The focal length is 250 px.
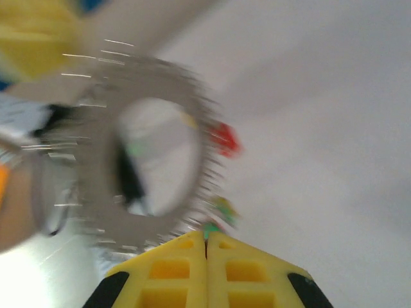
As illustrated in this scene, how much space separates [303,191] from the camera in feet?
1.02

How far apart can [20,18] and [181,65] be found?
459 millimetres

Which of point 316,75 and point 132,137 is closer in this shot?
point 316,75

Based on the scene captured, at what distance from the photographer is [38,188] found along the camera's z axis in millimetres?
564

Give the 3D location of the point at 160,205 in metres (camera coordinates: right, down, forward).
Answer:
(-0.069, 0.081, 0.394)

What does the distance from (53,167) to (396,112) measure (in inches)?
25.63

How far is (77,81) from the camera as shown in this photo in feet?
2.16

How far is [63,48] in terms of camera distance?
11.7 centimetres

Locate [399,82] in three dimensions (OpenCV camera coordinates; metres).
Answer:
(0.252, -0.092, 0.322)

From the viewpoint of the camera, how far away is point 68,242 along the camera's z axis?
17.48 inches

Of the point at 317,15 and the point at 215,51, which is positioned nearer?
the point at 317,15

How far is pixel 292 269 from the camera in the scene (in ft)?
0.21

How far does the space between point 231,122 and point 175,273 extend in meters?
0.35

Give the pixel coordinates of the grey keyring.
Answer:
[96, 205]

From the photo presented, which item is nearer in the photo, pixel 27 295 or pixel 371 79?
pixel 371 79

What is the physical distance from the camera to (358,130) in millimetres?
315

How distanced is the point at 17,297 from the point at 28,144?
0.28 metres

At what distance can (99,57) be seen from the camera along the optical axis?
25.21 inches
